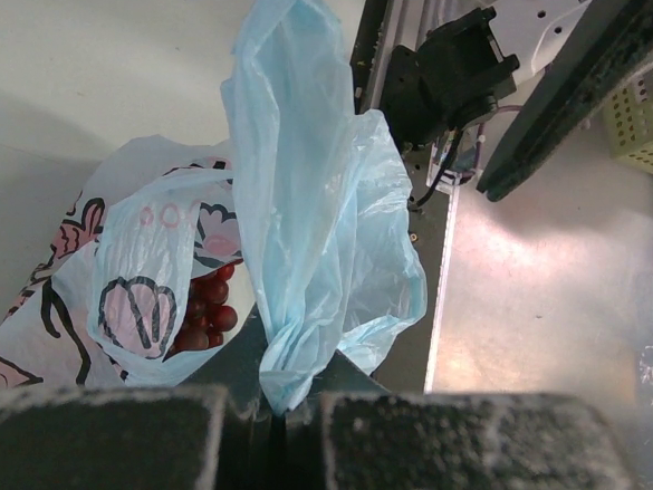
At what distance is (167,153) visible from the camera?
32.0 cm

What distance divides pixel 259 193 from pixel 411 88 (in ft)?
1.49

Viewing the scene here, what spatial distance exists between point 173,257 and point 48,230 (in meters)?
0.23

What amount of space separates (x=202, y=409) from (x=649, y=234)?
814 millimetres

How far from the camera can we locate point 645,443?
58.9 centimetres

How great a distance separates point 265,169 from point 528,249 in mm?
561

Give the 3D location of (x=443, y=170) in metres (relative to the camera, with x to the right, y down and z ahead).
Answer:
(0.128, -0.083, 0.544)

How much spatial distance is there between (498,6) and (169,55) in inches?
11.60

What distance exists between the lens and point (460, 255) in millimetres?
539

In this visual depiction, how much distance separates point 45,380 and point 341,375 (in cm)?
23.2

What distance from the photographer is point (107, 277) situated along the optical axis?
0.600 feet

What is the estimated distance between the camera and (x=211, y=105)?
1.482ft

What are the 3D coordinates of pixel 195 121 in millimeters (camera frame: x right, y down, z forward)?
(-123, -116, 440)

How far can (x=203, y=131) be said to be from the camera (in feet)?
1.45

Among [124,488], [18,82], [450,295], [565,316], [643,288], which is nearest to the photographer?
[124,488]

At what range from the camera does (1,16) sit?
0.38 m

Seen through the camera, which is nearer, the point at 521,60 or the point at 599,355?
the point at 521,60

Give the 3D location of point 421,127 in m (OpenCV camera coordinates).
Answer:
(0.096, -0.121, 0.504)

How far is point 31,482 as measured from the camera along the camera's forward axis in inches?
1.13

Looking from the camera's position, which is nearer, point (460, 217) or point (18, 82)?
point (18, 82)

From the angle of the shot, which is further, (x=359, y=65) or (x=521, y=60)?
(x=359, y=65)

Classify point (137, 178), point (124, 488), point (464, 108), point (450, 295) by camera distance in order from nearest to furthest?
point (124, 488) → point (137, 178) → point (464, 108) → point (450, 295)

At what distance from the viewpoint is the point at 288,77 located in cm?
8.7
